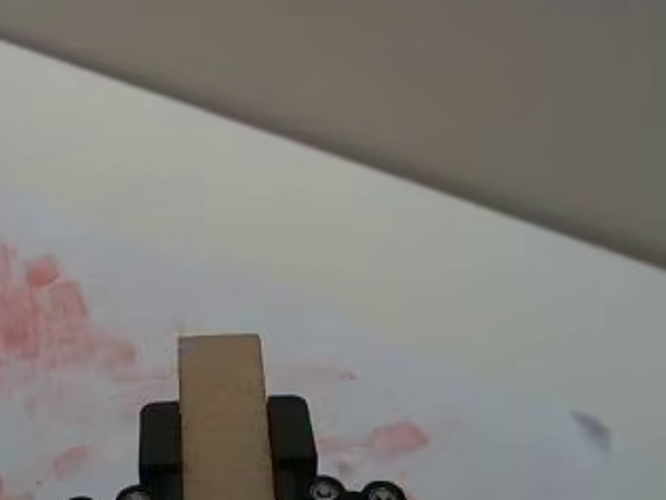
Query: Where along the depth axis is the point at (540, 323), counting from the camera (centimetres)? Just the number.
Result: 35
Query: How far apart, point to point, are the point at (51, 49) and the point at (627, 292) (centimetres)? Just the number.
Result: 32
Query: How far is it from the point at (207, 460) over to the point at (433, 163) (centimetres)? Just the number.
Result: 28
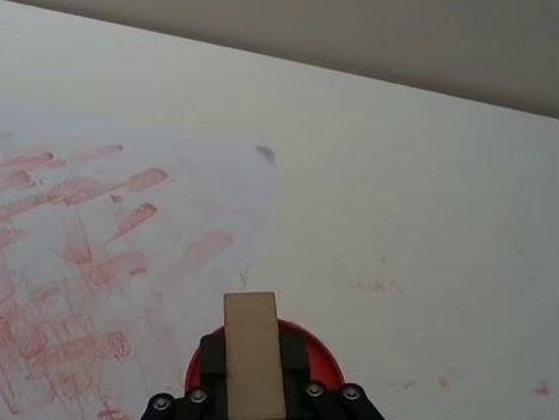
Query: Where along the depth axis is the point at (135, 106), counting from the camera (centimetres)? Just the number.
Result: 32
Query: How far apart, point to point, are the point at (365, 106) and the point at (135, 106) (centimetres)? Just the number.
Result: 15
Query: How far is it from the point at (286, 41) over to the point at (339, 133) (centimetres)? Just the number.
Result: 10
